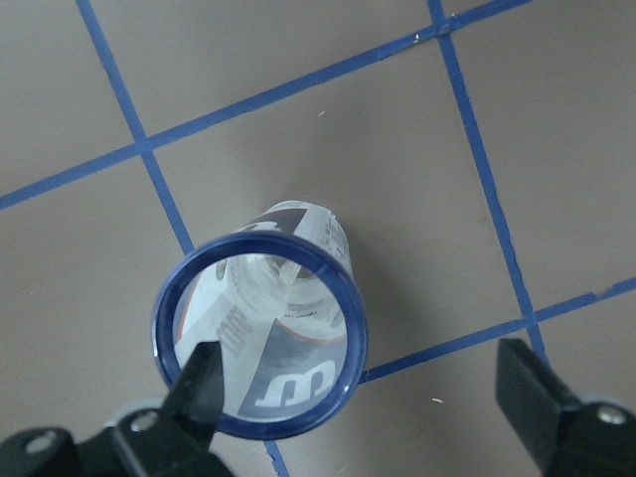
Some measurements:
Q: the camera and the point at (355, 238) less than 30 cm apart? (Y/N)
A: N
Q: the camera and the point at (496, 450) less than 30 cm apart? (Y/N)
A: N
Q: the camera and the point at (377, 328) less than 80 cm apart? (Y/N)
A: Y
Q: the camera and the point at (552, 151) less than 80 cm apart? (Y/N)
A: Y
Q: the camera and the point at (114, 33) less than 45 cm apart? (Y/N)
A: Y
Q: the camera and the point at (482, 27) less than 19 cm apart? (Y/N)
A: N
